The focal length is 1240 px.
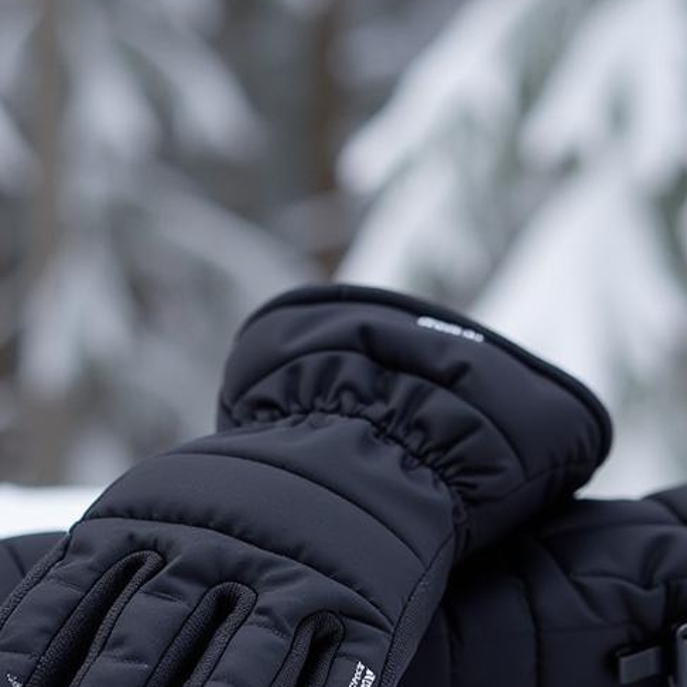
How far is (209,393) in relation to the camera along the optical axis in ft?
32.1

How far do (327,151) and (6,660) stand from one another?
9.79 meters

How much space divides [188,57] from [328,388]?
7.85 meters

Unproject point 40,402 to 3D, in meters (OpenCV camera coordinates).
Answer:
(-2.04, 0.39, 8.20)

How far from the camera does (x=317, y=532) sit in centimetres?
162

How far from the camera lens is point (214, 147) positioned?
1066cm

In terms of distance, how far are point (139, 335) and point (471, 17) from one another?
4872 mm

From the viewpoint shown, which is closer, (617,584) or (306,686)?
(306,686)

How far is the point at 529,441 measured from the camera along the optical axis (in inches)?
73.9

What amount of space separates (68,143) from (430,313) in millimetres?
7102

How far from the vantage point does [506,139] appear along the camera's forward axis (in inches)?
221

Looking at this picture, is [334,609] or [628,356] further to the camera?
[628,356]

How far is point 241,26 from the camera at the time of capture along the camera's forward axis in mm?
12455

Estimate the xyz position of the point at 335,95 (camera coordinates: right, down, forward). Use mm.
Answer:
(-76, -2215, 11115)

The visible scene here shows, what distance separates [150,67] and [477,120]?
14.5 ft

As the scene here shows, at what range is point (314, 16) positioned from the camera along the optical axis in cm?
1142

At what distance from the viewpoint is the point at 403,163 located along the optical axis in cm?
557

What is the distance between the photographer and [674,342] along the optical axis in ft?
17.7

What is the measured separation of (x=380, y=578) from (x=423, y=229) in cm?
404

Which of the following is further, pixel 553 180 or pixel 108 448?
pixel 108 448

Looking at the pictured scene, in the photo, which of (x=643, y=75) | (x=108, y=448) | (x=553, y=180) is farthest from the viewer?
(x=108, y=448)

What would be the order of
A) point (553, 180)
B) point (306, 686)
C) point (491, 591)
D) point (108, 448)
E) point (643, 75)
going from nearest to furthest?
point (306, 686)
point (491, 591)
point (643, 75)
point (553, 180)
point (108, 448)

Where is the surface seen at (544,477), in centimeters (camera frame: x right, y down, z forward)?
(31, 20, 190)
